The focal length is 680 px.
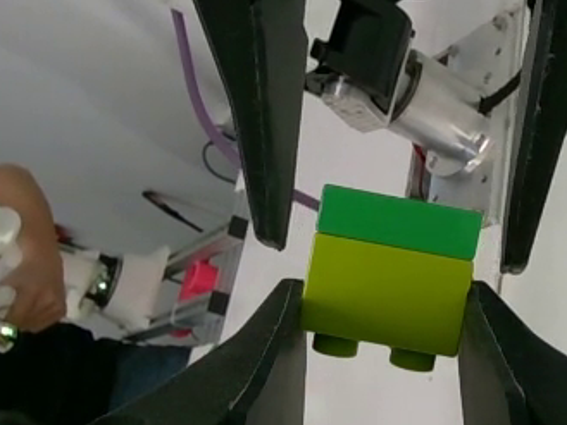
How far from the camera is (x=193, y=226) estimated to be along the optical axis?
6.768 ft

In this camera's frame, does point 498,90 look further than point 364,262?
Yes

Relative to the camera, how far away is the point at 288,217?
183 millimetres

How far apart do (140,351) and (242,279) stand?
39.1 centimetres

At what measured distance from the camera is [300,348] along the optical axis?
0.421ft

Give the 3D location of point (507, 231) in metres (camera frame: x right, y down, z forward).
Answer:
(0.055, 0.005, 0.162)

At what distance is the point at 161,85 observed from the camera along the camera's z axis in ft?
4.760

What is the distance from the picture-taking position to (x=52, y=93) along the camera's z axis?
1.578 m

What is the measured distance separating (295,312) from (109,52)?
52.62 inches

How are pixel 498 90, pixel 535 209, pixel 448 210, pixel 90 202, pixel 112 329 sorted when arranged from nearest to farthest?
pixel 448 210
pixel 535 209
pixel 498 90
pixel 112 329
pixel 90 202

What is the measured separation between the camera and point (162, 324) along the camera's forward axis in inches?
41.98

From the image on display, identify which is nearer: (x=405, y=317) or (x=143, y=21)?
(x=405, y=317)

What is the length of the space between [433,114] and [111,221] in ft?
6.070

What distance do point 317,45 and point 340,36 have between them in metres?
0.018

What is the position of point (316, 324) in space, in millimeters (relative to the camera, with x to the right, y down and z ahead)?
(7, 22, 133)

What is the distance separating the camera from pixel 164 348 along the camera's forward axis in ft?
3.718

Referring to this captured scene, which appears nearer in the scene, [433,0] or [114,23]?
[433,0]

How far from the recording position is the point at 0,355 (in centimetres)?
115.5

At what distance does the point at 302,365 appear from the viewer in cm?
13.1

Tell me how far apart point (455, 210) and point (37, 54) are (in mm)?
1436

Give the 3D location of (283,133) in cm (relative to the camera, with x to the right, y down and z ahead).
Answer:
(0.0, -2.0, 17.5)

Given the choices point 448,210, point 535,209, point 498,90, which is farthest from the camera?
point 498,90

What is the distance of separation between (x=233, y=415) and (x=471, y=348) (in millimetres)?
54
